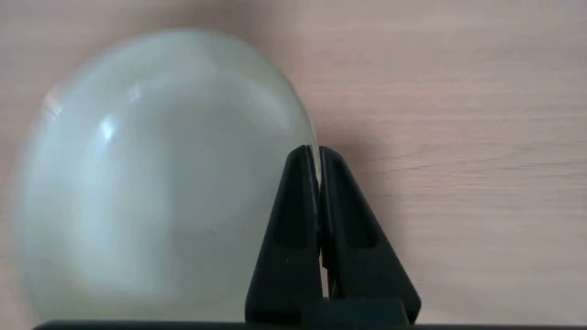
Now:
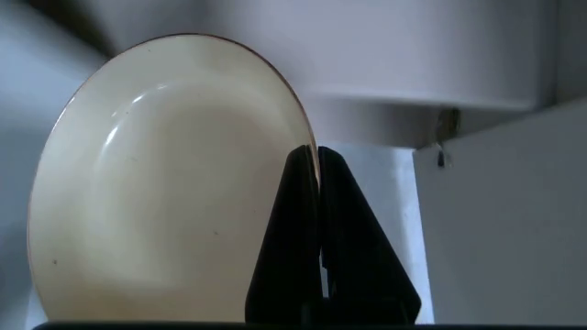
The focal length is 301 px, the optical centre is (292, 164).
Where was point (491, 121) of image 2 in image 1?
hidden
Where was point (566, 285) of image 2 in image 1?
out of view
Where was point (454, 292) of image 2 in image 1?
out of view
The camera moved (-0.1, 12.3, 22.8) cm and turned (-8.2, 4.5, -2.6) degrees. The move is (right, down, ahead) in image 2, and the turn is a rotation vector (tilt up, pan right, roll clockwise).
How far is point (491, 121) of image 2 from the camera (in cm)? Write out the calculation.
Same point in image 1: hidden, so can't triangulate
Estimated depth ≈ 36.9 cm
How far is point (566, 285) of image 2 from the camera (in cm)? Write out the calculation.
Same point in image 1: out of view, so can't triangulate
Estimated depth ≈ 27.2 cm
